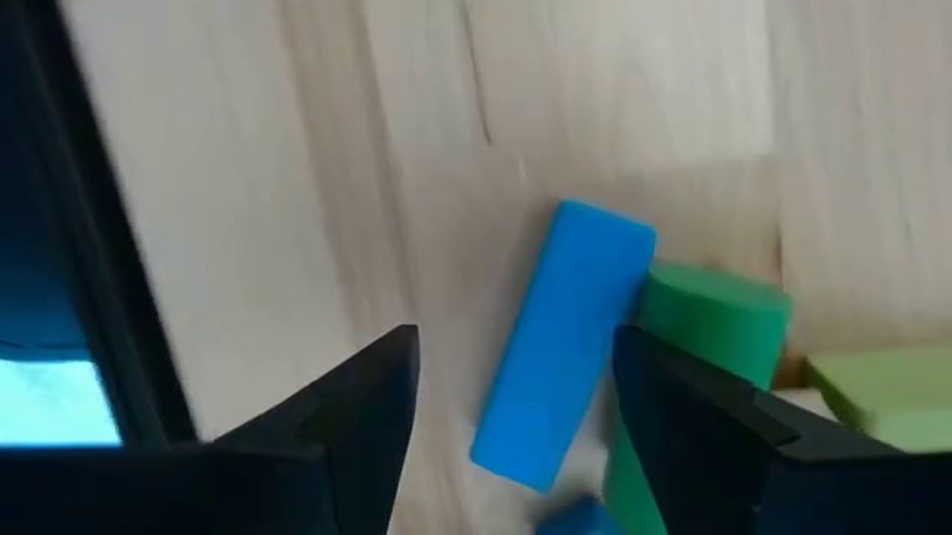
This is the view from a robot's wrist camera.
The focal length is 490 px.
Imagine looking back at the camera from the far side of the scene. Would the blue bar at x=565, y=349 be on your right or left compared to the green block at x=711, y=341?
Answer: right
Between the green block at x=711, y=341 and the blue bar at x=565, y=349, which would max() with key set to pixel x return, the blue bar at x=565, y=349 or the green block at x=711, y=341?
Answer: the green block
